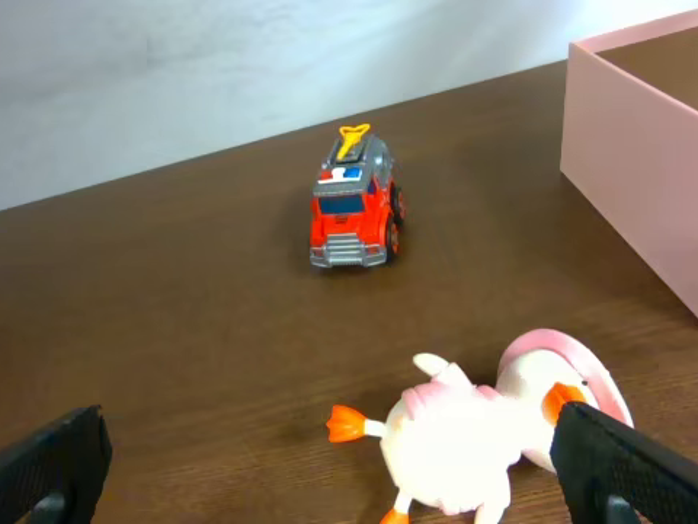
In 'the red toy fire truck is ___ the camera than the pink-and-white duck toy', which phrase, closer to or farther from, would make the sentence right? -> farther from
Would the camera flash's light be weaker by the time it reached the red toy fire truck than at the pink-and-white duck toy? -> yes
Trimming the image upward from its lower edge, which of the red toy fire truck or the pink-and-white duck toy is the first to be trimmed off? -> the pink-and-white duck toy
